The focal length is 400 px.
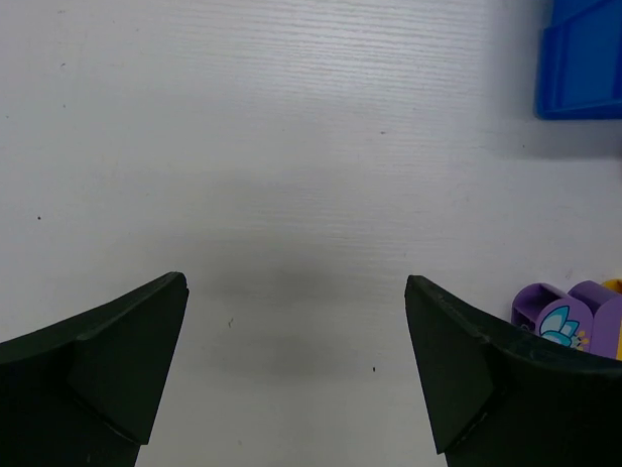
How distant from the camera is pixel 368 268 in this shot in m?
0.29

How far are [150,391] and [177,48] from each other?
21.9cm

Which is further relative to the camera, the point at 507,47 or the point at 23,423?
the point at 507,47

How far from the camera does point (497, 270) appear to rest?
0.29 meters

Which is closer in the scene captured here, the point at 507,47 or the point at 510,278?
the point at 507,47

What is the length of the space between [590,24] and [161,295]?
25.5cm

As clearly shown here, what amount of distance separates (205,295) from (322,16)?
205 mm

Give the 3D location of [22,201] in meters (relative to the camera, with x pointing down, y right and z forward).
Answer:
(-0.023, -0.202, 0.273)

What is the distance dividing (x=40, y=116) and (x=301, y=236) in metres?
0.19

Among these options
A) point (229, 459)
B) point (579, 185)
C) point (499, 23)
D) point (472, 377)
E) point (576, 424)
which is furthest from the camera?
point (229, 459)

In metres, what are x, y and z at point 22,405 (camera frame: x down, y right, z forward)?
(0.029, -0.049, 0.066)

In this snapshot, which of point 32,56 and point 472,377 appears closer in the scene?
point 472,377

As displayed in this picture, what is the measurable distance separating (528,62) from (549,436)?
0.27m

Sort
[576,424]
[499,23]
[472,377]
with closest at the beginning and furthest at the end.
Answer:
[576,424] < [472,377] < [499,23]

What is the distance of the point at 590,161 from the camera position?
0.27 m

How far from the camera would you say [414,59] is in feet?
0.84

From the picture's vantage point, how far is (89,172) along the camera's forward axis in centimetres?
27.0

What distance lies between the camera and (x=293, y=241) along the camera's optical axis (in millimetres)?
281

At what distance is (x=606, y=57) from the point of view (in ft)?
0.67

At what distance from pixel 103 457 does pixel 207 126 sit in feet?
0.70

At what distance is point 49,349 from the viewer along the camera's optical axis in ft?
0.25

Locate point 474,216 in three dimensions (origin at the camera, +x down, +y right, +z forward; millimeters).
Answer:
(-12, 115, 279)

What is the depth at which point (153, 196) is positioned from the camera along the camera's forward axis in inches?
10.78
